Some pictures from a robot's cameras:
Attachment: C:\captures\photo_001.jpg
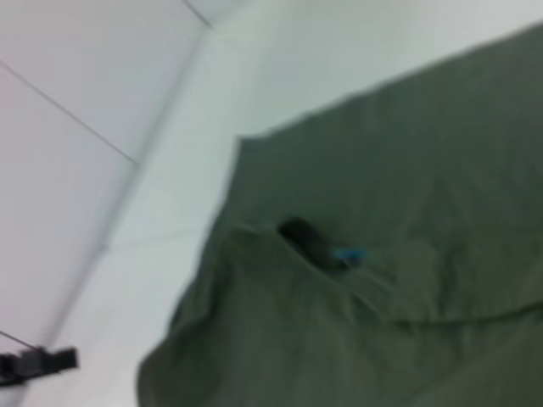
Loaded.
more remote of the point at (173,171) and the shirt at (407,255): The point at (173,171).
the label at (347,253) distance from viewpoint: 50.2 centimetres.
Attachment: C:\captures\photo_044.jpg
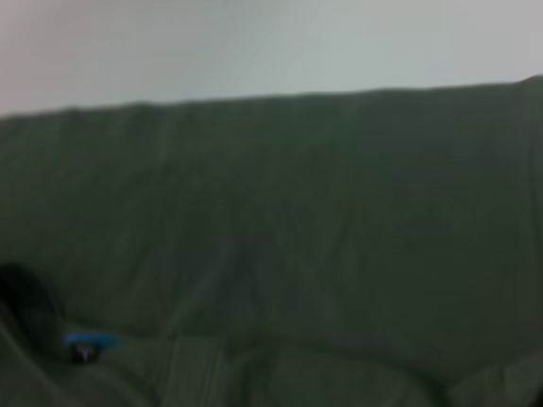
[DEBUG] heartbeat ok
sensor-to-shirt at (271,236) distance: 36.4 centimetres.
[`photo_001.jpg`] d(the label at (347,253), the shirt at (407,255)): 7.4 centimetres.
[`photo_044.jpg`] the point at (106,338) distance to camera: 33.9 centimetres.
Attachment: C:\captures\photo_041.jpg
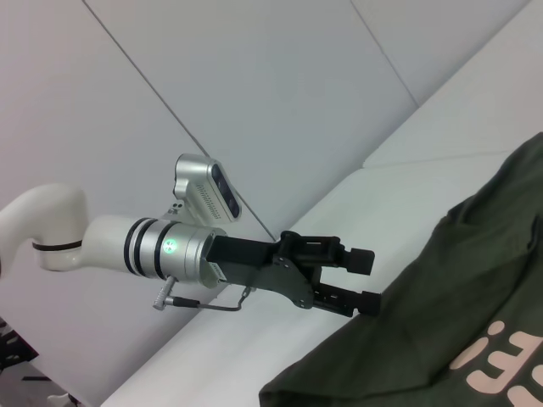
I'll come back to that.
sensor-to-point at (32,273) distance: 80.1 centimetres.
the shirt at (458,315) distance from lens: 41.6 centimetres.
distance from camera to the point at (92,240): 54.2 centimetres.
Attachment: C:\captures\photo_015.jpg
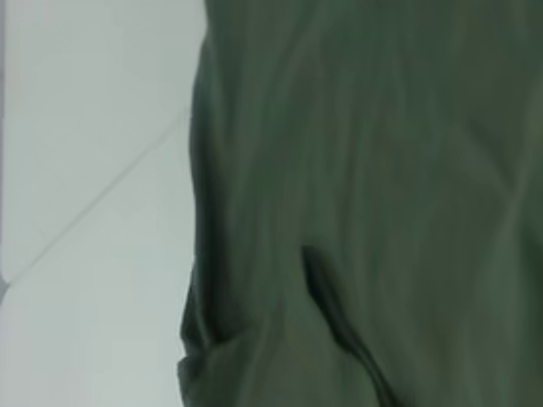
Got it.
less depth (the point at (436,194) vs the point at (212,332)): The point at (436,194).
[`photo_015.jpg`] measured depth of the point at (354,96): 47.5 centimetres.
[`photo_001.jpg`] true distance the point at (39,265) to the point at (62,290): 5.9 centimetres.
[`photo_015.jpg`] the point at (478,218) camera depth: 39.1 centimetres.
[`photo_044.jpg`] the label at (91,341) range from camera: 34.0 centimetres.
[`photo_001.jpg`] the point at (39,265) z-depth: 90.5 centimetres.
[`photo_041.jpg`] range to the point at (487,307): 40.0 centimetres.
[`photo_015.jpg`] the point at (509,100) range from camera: 38.4 centimetres.
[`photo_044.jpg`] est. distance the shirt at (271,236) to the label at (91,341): 12.4 centimetres.
